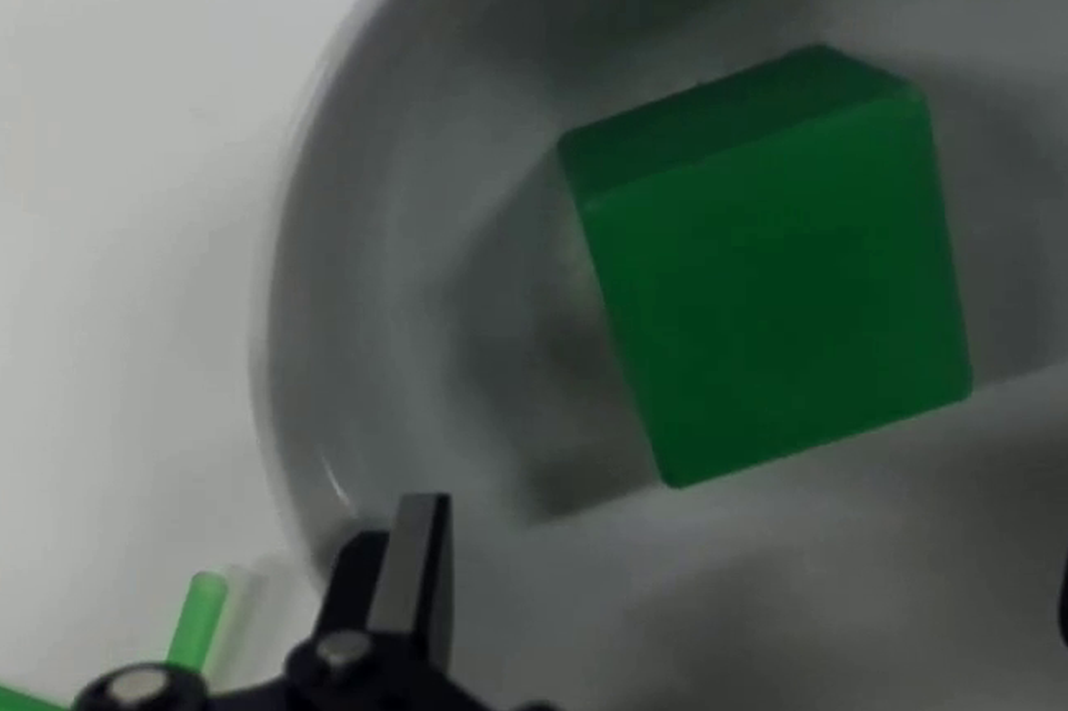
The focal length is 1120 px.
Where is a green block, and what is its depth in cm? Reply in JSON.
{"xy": [754, 188], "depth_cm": 16.4}
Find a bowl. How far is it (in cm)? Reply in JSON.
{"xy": [784, 618], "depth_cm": 22.3}
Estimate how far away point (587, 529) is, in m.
0.229
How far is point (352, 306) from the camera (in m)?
0.178
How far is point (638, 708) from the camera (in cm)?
20.5
